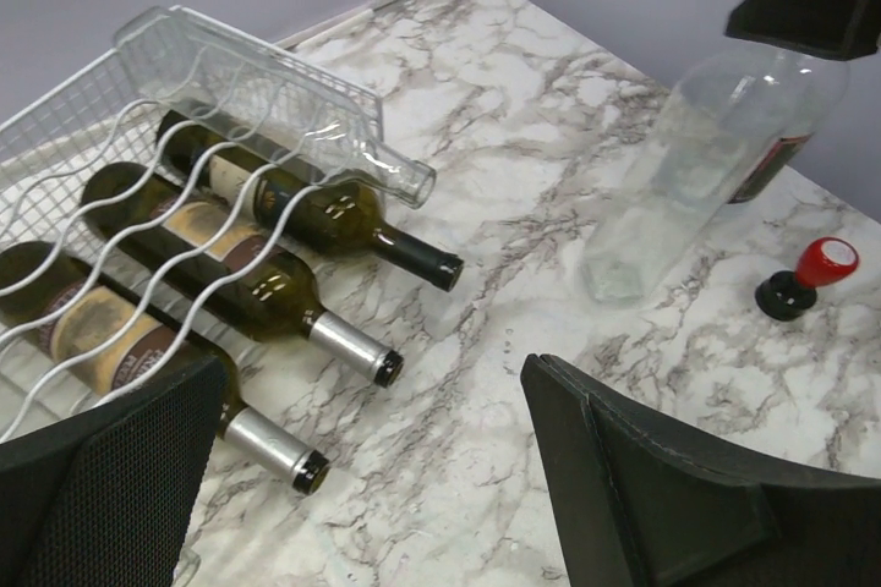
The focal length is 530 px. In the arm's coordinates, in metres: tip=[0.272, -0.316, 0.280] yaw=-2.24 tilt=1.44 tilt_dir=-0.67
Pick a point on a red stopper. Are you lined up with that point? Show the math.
Red stopper: pixel (826, 259)
Going straight down, the gripper lands at: (380, 529)
Offset right in the image ≈ 0.340 m
Offset up in the image ≈ 0.176 m
Image right, in the arm's axes = (cos(yaw), sin(yaw)) = (cos(-2.24), sin(-2.24)) = (-0.620, -0.784)
Image up, in the arm's axes = (-sin(yaw), cos(yaw)) = (0.784, -0.620)
Move = offset right * image right + offset up * image up = 0.340 * (-0.620, -0.784) + 0.176 * (0.784, -0.620) = (-0.073, -0.376) m
New position = tip + move = (0.272, -0.316) + (-0.073, -0.376) = (0.199, -0.692) m
Distance to move = sqrt((-0.073)^2 + (-0.376)^2) = 0.383 m
Lined up (within 0.02 m)? 0.383 >= 0.02, so no
